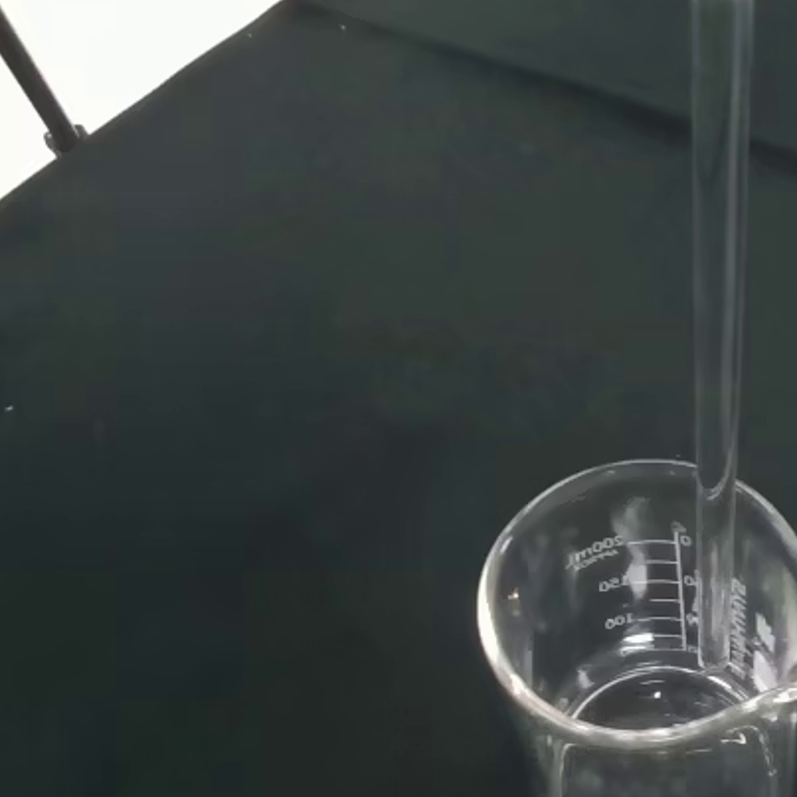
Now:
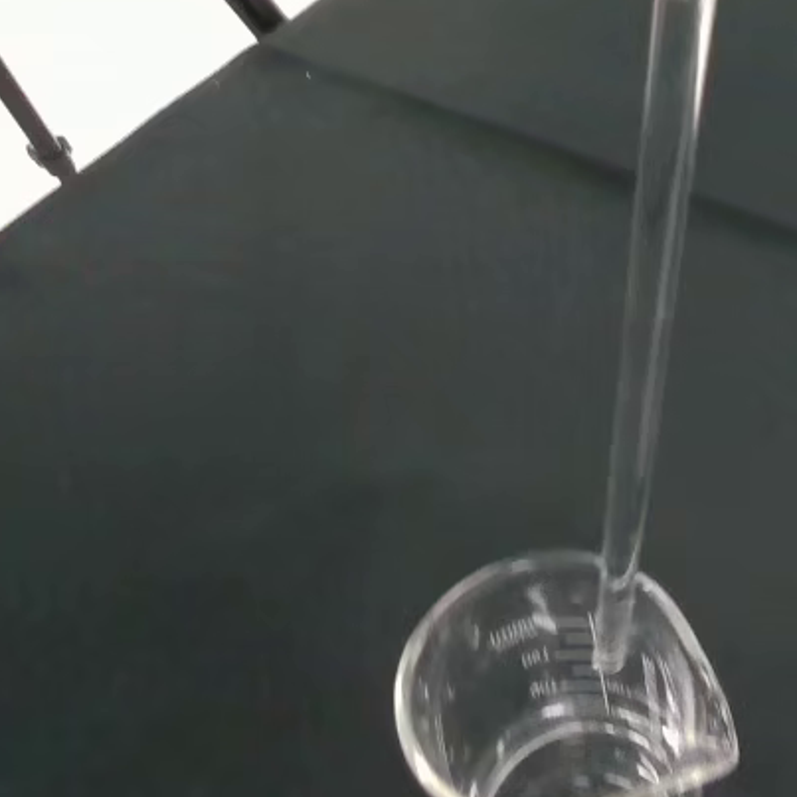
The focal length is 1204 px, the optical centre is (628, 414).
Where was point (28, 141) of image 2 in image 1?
[46, 129]
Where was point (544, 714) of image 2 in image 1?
[622, 652]
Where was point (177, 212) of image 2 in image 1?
[211, 162]
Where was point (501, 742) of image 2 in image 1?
[581, 673]
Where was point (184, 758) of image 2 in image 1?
[232, 704]
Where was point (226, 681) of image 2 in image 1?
[275, 625]
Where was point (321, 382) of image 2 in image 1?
[365, 327]
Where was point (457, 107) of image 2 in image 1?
[498, 58]
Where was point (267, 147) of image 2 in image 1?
[303, 98]
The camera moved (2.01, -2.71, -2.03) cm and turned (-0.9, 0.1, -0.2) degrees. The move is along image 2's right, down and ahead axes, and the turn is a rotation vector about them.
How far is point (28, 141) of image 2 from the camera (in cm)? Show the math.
Match in image 1: (46, 129)
Lens distortion: too large to triangulate
Estimated depth ≈ 109.9 cm
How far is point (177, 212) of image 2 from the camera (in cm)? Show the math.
Match in image 1: (211, 162)
Lens distortion: small
Without the rotation = (211, 162) rotated by (0.9, -0.1, 0.2) degrees = (208, 141)
Disparity in y = 141 - 212 = -71 px
Pixels from centre = 141 - 414 = -273 px
Depth = (focal length × move down - pixels from centre × move ahead) / disparity = (1204 × (-2.71) - (-273) × (-2.03)) / (-71) = (-3262.84 - 554.19) / (-71) = -3817.03 / (-71) = 53.8 cm
